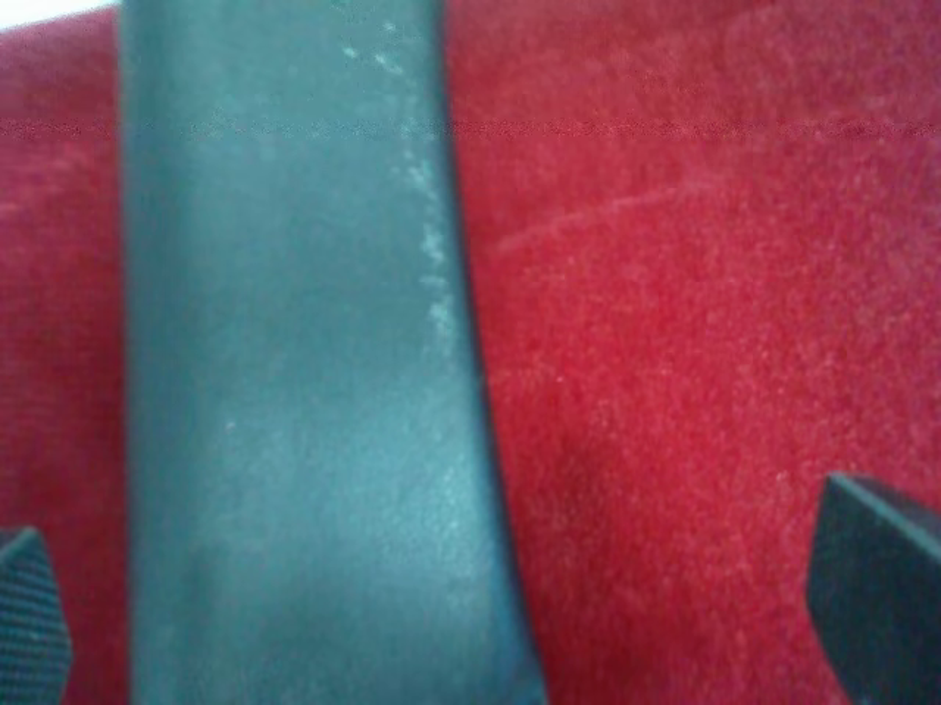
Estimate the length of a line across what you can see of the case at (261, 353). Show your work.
True size ≈ 6.5 cm
Edge pixels: (127, 355), (475, 350)
Size in pixels = √((475 - 127)² + (355 - 350)²) = 348 px
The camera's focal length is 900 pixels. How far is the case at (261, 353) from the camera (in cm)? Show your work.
Depth = focal length · true size / size in pixels = 900 · 6.5 / 348 = 16.8 cm
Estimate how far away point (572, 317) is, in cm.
19.4
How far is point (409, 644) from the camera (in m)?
0.153
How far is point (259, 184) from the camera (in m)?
0.172
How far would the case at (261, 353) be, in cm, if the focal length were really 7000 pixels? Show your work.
Depth = focal length · true size / size in pixels = 7000 · 6.5 / 348 = 130.7 cm
